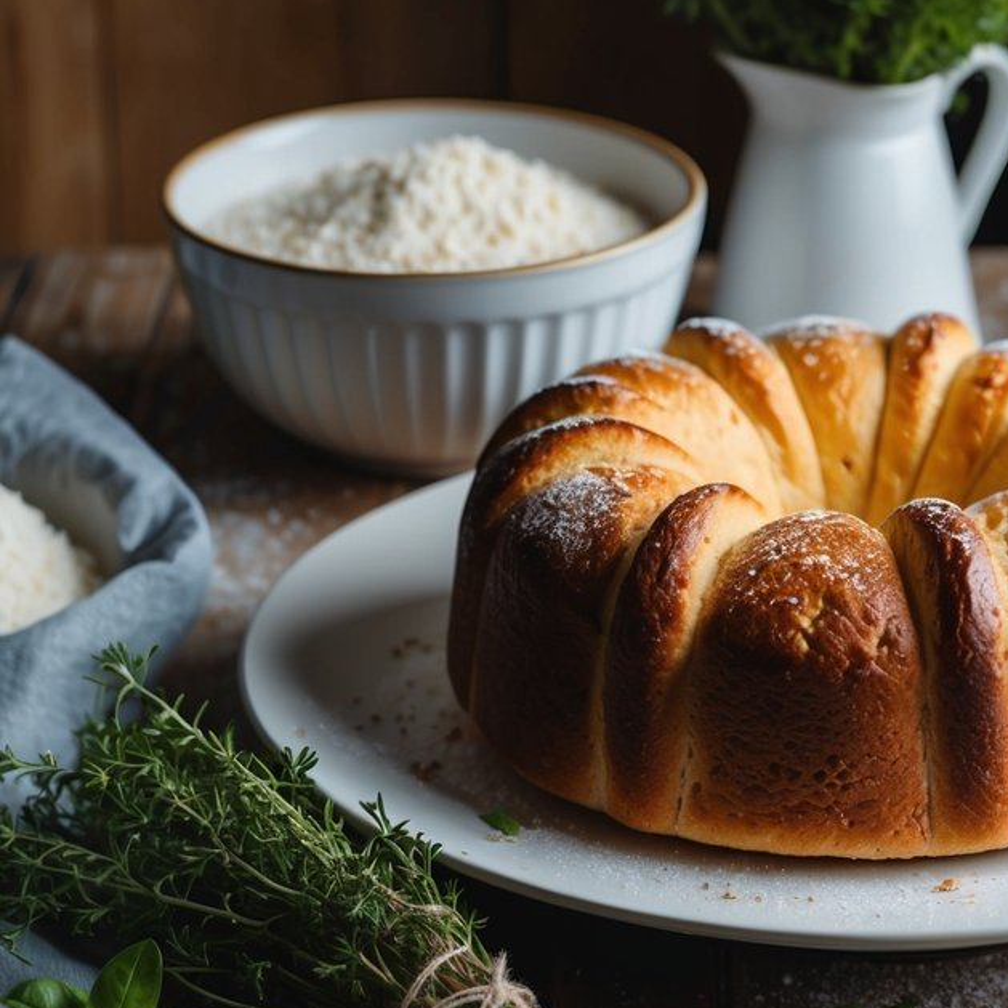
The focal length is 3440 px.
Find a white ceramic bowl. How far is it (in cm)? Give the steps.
Pixel: (425, 326)
Endpoints: (196, 310), (694, 250)
Span in pixels = sqrt((694 - 196)^2 + (310 - 250)^2) = 502 px
Physical span ≈ 18.5 cm
Depth = focal length * physical span / span in pixels = 3440 * 18.5 / 502 = 126.8 cm
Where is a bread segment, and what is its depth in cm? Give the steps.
Pixel: (963, 673)
Endpoints: (939, 502), (983, 845)
Span in pixels = sqrt((983 - 939)^2 + (845 - 502)^2) = 346 px
Physical span ≈ 9.8 cm
Depth = focal length * physical span / span in pixels = 3440 * 9.8 / 346 = 97.4 cm
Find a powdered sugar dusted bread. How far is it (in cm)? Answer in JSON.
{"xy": [851, 590], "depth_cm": 97.9}
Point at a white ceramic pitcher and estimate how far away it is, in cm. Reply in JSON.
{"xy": [861, 194], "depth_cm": 132.2}
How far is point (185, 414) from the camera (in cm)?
137.3
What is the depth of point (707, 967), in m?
0.99
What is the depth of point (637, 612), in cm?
99.4
